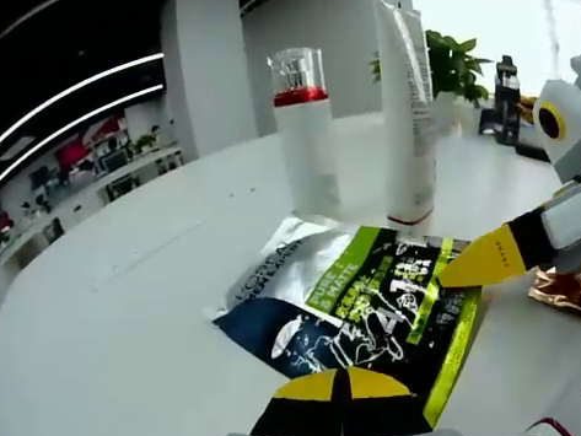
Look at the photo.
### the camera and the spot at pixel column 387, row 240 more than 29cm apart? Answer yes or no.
no

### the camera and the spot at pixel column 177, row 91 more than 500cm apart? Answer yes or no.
no

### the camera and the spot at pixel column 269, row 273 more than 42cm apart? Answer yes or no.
no

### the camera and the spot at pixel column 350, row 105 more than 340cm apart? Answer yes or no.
no

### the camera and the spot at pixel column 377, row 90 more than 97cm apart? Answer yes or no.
yes

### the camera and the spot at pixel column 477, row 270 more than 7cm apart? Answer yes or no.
yes

